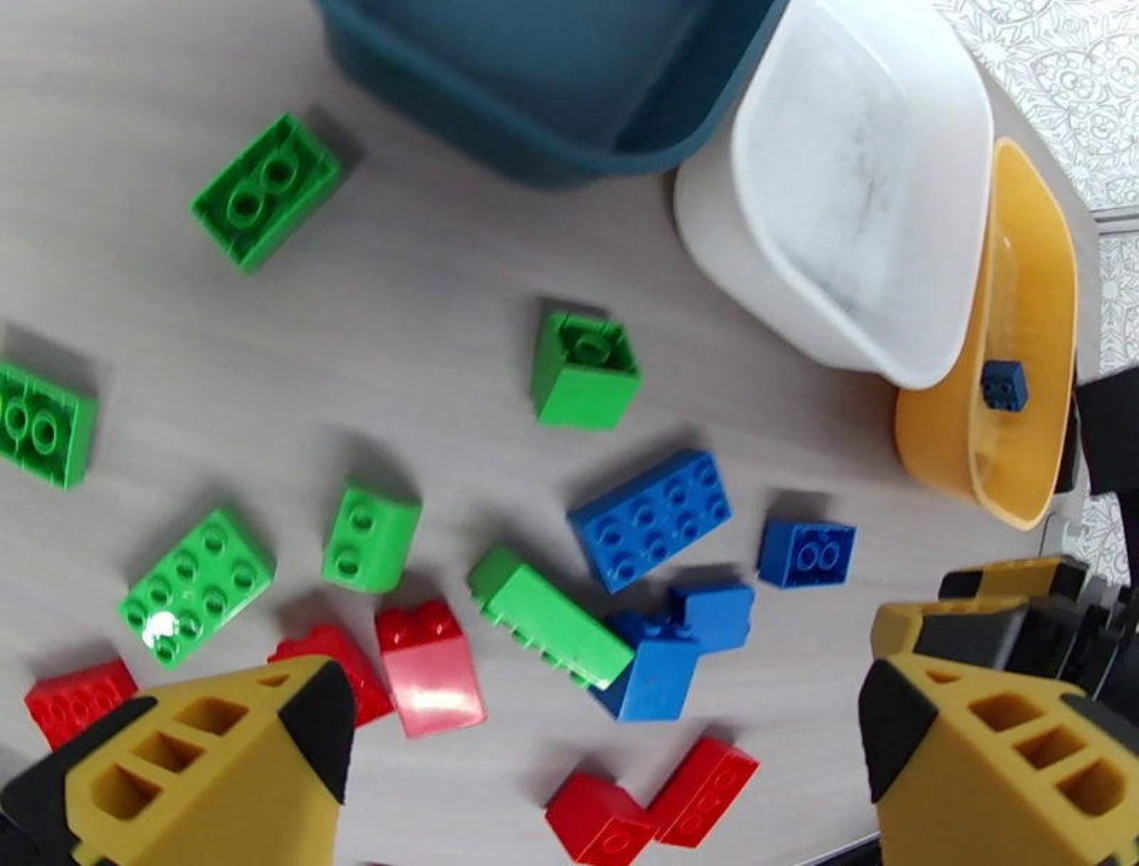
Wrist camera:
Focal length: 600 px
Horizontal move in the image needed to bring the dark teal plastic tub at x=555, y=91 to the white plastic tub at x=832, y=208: right.
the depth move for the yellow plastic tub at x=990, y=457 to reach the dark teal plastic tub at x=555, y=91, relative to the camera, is closer
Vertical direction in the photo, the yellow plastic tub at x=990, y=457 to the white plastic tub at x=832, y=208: up.
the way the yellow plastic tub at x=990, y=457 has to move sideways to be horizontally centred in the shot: left.
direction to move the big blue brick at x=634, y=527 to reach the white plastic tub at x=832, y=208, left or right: right
